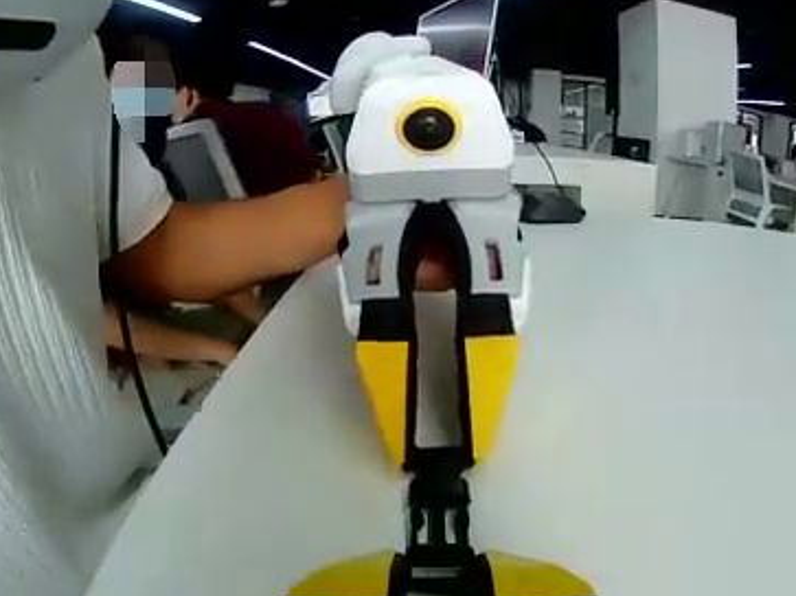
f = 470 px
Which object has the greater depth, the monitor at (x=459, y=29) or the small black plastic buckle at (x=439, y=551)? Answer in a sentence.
Between the monitor at (x=459, y=29) and the small black plastic buckle at (x=439, y=551), the object deeper in the scene is the monitor.

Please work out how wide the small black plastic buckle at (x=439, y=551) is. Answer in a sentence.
The width across the small black plastic buckle at (x=439, y=551) works out to 2.0 centimeters.

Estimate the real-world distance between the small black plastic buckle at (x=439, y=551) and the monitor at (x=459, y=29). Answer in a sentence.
The segment joining the small black plastic buckle at (x=439, y=551) and the monitor at (x=459, y=29) has a length of 94.6 centimeters.

